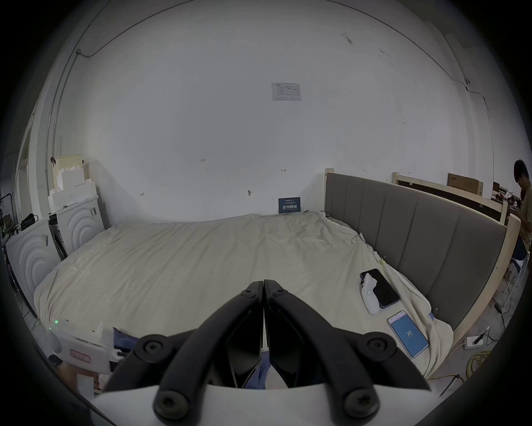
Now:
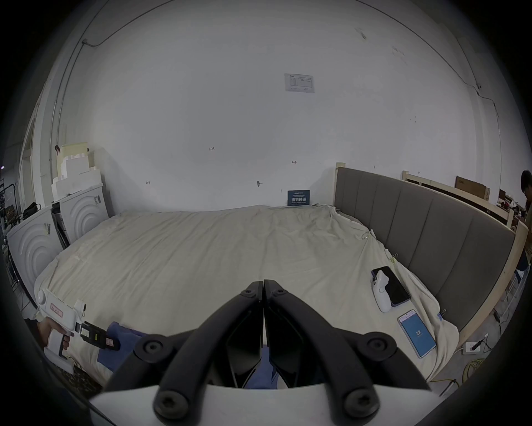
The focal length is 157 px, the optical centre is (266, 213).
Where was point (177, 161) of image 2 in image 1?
[169, 173]
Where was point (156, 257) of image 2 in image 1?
[152, 267]
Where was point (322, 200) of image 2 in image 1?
[313, 206]
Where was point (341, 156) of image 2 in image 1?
[330, 162]
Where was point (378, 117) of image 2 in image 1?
[366, 121]
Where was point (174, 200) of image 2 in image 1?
[168, 211]
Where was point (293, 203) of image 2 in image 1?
[284, 211]
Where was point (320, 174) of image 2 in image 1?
[309, 181]
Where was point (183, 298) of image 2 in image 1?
[178, 305]
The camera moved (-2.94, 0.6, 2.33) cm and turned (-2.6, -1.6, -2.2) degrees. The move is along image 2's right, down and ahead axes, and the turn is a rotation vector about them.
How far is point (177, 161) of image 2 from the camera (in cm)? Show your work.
Match in image 1: (169, 173)
Lens distortion: too large to triangulate
Estimated depth ≈ 108.1 cm
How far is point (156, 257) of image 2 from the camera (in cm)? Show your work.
Match in image 1: (152, 267)
Lens distortion: too large to triangulate
Estimated depth ≈ 55.6 cm
